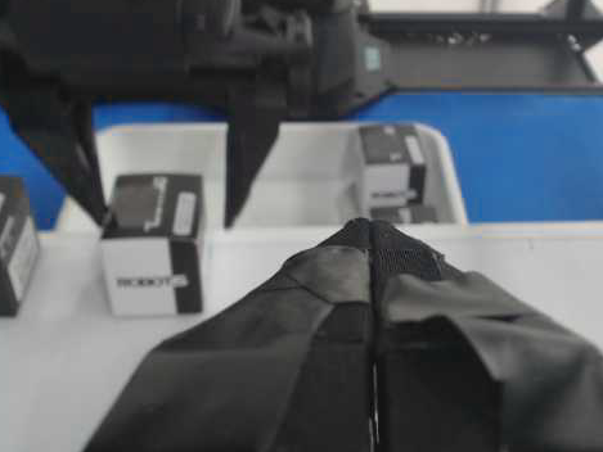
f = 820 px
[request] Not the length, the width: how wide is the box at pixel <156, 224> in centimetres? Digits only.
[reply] 5.0
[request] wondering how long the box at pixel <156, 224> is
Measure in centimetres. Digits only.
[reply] 7.7
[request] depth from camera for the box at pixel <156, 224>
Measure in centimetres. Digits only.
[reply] 41.9
